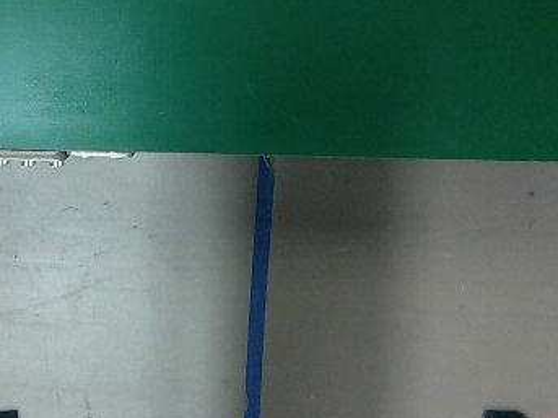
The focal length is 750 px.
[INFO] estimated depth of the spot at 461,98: 389 millimeters
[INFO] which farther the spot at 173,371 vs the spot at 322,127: the spot at 173,371
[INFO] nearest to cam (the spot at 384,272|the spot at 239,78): the spot at 239,78
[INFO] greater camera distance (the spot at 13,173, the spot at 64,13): the spot at 13,173
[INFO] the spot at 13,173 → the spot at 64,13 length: 124 millimeters
